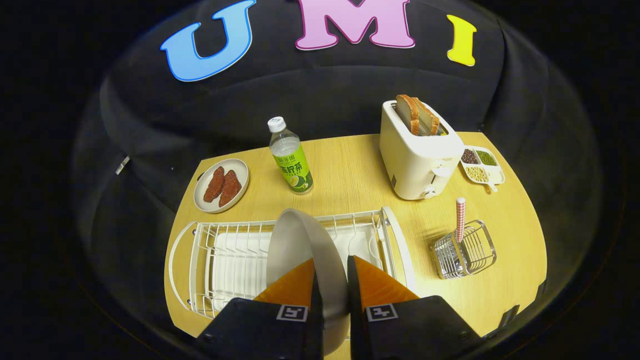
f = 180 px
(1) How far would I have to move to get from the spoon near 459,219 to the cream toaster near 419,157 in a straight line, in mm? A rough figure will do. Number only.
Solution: 132
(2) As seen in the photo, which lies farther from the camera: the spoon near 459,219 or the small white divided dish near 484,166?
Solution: small white divided dish
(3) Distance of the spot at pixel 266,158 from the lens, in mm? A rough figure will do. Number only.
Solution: 557
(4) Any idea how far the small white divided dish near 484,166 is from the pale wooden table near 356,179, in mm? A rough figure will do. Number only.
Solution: 384
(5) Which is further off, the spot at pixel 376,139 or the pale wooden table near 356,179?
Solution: spot at pixel 376,139
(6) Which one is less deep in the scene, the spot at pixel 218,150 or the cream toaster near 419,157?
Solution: cream toaster near 419,157
